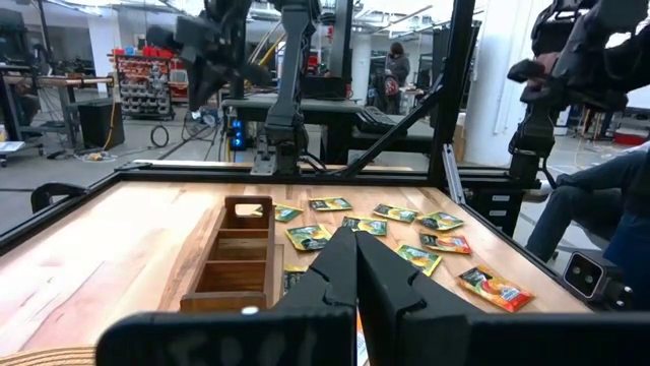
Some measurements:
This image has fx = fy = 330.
the point at x=171, y=306 range from camera = 343 millimeters
the point at x=448, y=121 range from camera = 699 millimeters
the point at x=273, y=342 range from camera = 37 millimeters
the point at x=564, y=342 range from camera = 37 millimeters
the point at x=447, y=128 range from camera = 704 millimeters
the point at x=443, y=89 range from camera = 677 millimeters
